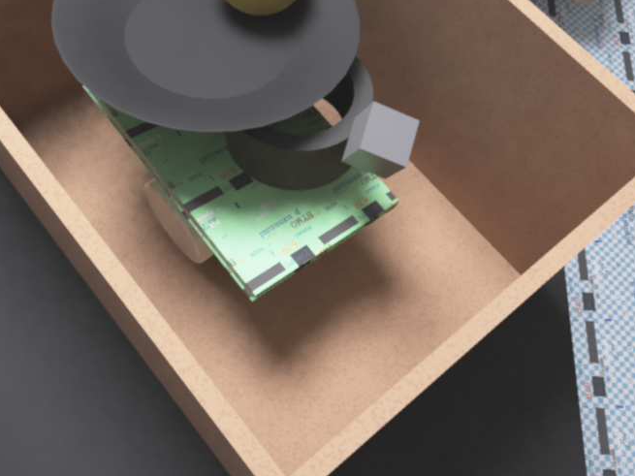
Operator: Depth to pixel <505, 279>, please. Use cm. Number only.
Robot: 58.6
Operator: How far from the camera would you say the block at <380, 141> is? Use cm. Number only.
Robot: 41.3
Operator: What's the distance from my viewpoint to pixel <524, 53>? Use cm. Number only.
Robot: 43.6
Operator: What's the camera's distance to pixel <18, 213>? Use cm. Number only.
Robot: 56.3
